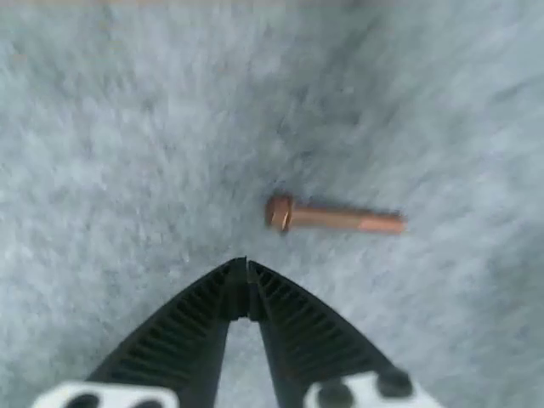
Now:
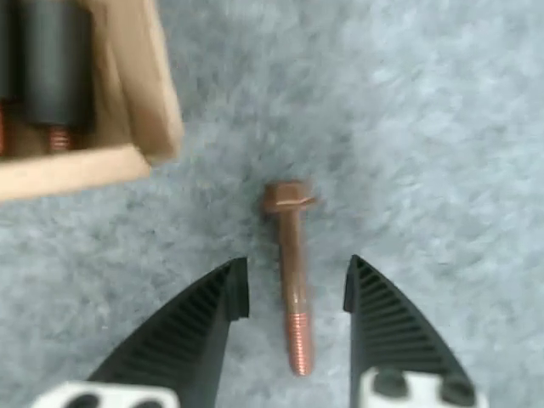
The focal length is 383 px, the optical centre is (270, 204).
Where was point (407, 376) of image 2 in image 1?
on the gripper
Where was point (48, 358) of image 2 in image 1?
[311, 113]
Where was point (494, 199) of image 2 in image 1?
out of view
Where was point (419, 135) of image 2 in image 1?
out of view
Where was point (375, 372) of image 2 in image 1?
on the gripper
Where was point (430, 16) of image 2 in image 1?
out of view
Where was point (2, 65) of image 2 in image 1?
out of view
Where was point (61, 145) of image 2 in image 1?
out of view
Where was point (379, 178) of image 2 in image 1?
out of view
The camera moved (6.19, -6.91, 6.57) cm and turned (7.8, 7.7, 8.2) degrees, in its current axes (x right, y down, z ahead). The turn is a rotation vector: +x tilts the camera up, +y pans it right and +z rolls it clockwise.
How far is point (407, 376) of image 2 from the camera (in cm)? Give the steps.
Match in image 1: it moves with the camera, so can't triangulate
Depth ≈ 7.0 cm
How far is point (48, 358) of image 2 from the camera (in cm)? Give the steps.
Match in image 1: (311, 113)
Lens distortion: small
Corrected for the turn = (311, 113) rotated by (-7.8, -7.7, -8.2) degrees = (250, 166)
Parallax in x = 250 - 48 = 202 px
Pixels from centre = 250 - 270 = -20 px
Depth = (focal length × move right - pixels from centre × move ahead) / parallax = (383 × 6.19 - (-20) × 6.57) / 202 = (2370.77 - (-131.4)) / 202 = 2502.17 / 202 = 12.4 cm
